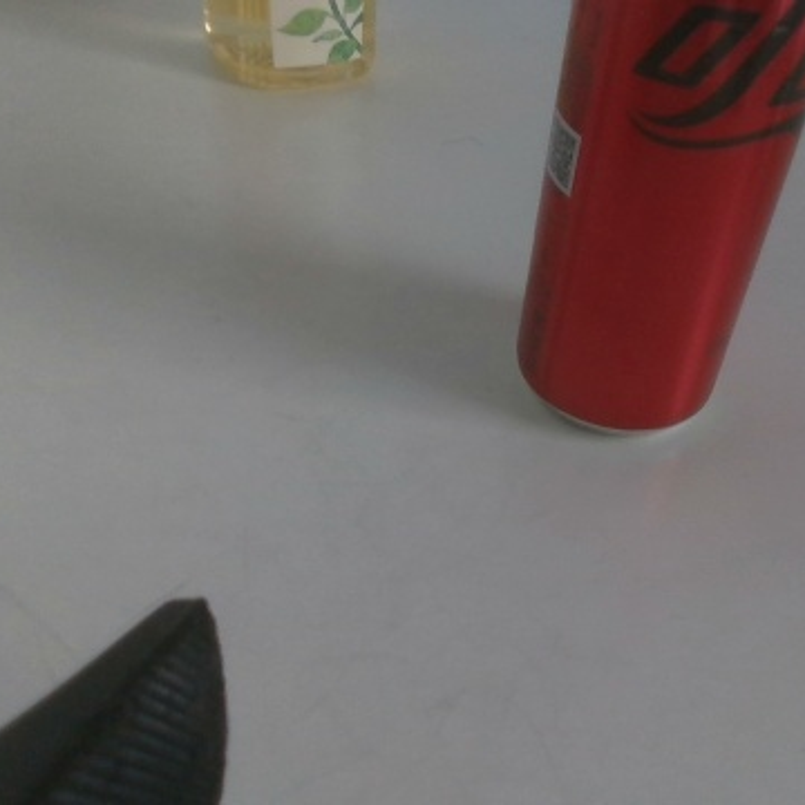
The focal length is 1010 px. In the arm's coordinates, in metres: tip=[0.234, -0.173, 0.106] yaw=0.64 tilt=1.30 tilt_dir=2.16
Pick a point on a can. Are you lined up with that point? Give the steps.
Can: pixel (663, 204)
Where the gripper would land if lowered vertically: below the picture
Offset right in the picture ≈ 0.035 m
Offset up in the picture ≈ 0.130 m
Picture right, in the arm's axes = (cos(yaw), sin(yaw)) = (cos(0.64), sin(0.64)) = (0.802, 0.597)
Picture up, in the arm's axes = (-sin(yaw), cos(yaw)) = (-0.597, 0.802)
Move = offset right · picture right + offset up · picture up = 0.035 · (0.802, 0.597) + 0.130 · (-0.597, 0.802) = (-0.050, 0.125) m
Goal = tip + move = (0.234, -0.173) + (-0.050, 0.125) = (0.184, -0.048) m
Length of the move = √((-0.050)² + 0.125²) = 0.135 m
Lined up (within 0.02 m)? 0.135 ≥ 0.02, so no
